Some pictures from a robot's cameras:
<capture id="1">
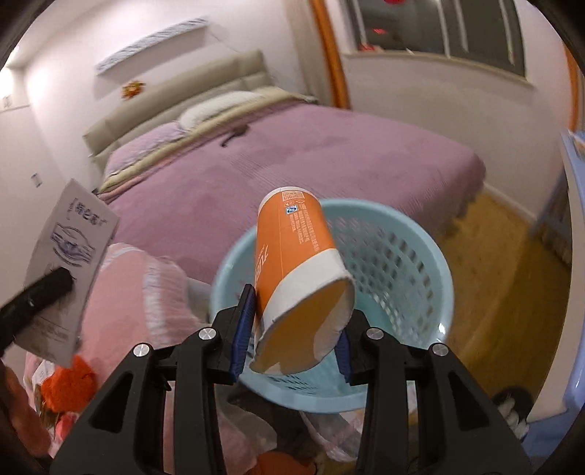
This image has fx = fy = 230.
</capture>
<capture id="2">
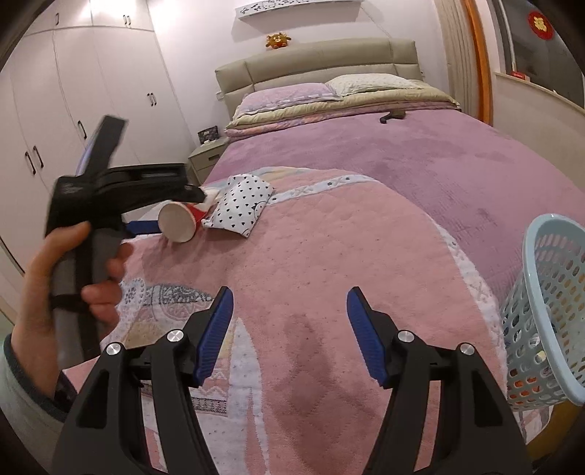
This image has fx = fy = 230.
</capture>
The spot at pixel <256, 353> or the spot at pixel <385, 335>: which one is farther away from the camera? The spot at pixel <256, 353> is further away.
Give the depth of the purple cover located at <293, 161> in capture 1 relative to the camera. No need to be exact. 83cm or so.
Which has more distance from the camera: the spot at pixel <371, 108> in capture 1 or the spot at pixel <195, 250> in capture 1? The spot at pixel <371, 108> in capture 1, it's more distant.
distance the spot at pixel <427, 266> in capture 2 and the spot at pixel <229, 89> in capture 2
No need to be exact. ~210cm
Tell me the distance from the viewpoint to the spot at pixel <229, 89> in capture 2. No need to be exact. Around 163cm.
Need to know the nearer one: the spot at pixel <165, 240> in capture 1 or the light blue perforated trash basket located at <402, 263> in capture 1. Looks like the light blue perforated trash basket located at <402, 263> in capture 1.
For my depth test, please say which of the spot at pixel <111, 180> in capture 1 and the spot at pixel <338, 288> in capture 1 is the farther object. Looks like the spot at pixel <111, 180> in capture 1.
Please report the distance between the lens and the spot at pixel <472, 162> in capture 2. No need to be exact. That's 58cm.
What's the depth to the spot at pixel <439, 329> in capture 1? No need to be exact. Maybe 16cm.
